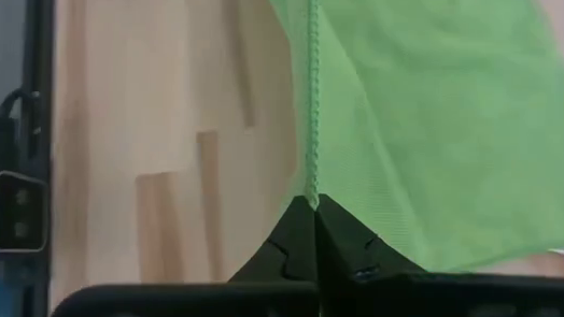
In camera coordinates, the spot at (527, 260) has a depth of 24.5 cm.
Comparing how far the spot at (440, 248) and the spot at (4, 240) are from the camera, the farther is the spot at (440, 248).
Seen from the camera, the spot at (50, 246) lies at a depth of 21.5 cm.
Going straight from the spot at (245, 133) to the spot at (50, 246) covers 14.4 cm.
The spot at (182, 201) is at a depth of 23.1 cm.
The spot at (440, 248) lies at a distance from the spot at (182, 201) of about 17.5 cm.
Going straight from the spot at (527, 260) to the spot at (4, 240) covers 31.8 cm.
